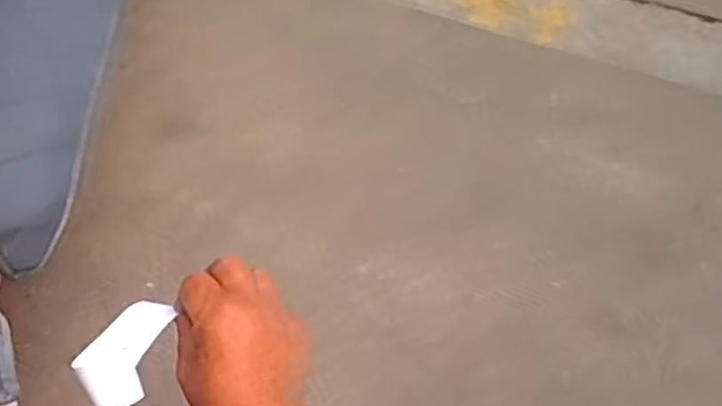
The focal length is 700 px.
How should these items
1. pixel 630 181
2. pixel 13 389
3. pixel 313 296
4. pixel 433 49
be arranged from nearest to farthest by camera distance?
pixel 13 389, pixel 313 296, pixel 630 181, pixel 433 49

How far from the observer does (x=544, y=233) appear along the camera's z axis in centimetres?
88.4

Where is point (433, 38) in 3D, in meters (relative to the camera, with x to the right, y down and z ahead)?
(0.115, -0.255, 1.094)

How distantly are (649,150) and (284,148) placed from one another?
49.2 cm

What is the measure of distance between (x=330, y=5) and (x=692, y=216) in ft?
2.17

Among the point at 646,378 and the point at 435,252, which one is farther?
the point at 435,252

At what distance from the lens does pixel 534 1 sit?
120.6 cm

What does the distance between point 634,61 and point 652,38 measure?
0.05m

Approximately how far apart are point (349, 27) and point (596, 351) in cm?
64.7

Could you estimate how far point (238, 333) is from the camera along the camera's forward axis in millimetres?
423

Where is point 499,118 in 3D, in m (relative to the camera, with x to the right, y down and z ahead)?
(0.199, -0.121, 0.998)

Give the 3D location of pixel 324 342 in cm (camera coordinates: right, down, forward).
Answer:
(-4.2, 16.2, 80.4)

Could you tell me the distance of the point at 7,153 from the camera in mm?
567

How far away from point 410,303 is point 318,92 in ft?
1.26

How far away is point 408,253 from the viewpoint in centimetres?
87.9

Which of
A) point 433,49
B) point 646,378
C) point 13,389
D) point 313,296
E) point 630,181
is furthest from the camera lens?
point 433,49

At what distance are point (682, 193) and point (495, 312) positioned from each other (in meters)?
0.30

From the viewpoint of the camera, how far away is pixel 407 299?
840 mm

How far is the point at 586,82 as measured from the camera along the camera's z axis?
0.99 metres

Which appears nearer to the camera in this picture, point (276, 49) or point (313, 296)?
point (313, 296)

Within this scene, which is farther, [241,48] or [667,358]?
[241,48]

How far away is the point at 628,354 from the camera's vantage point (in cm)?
75.5

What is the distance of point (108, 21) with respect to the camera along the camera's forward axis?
30.72 inches
